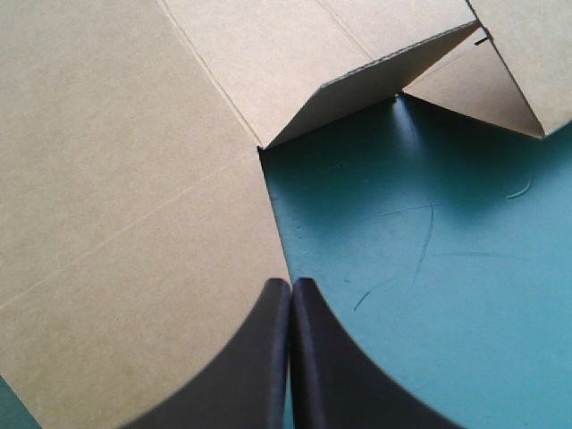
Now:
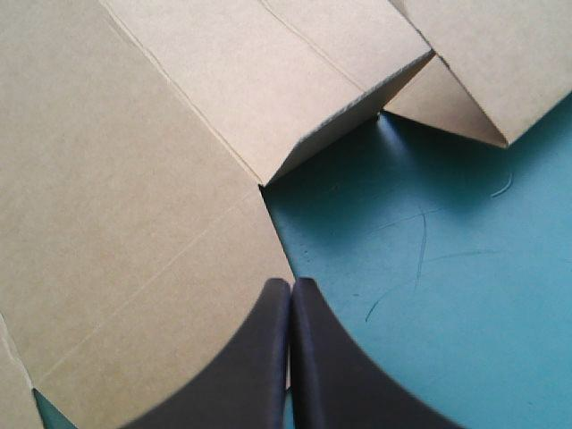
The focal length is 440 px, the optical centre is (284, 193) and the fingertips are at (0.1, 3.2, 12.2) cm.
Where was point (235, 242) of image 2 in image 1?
[222, 204]
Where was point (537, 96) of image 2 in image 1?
out of view
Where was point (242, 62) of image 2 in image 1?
[257, 20]
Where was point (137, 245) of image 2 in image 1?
[111, 192]
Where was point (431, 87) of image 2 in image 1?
[457, 75]
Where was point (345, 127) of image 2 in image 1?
[361, 99]
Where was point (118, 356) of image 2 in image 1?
[69, 309]
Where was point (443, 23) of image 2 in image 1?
out of view
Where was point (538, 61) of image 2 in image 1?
out of view
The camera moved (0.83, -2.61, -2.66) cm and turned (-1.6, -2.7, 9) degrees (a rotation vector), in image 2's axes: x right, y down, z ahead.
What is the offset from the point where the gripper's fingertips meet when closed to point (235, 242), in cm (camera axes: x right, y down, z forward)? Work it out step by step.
Same point in image 1: (222, 204)
Lens distortion: small
Without the rotation = (222, 204) rotated by (1.6, 2.7, -9) degrees = (244, 200)
Shift in y = 200 - 242 = -42 px
Pixels from centre = 200 - 193 = 7 px
Depth = (focal length * move down - pixels from centre * move ahead) / shift = (440 * (-2.61) - 7 * (-2.66)) / (-42) = (-1148.4 - (-18.62)) / (-42) = -1129.78 / (-42) = 26.9 cm
Right of the camera = (x - centre x) * depth / focal length = (235 - 284) * 26.9 / 440 = -3.0 cm
Down from the camera = (y - centre y) * depth / focal length = (242 - 193) * 26.9 / 440 = 3.0 cm
Offset = (right, down, depth) - fingertips = (-3.0, 3.0, 26.9) - (0.1, 3.2, 12.2) = (-3.1, -0.2, 14.7) cm
Would closing now pinch that exact spot? no
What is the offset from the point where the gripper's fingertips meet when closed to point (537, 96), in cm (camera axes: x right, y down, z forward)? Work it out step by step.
Same point in image 1: out of view, so can't triangulate
Depth by eye ≈ 21.0 cm
Right of the camera ≈ 11.9 cm
Down from the camera ≈ -4.6 cm
Offset = (right, down, depth) - fingertips = (11.9, -4.6, 21.0) - (0.1, 3.2, 12.2) = (11.8, -7.8, 8.8) cm
Would closing now pinch that exact spot? no
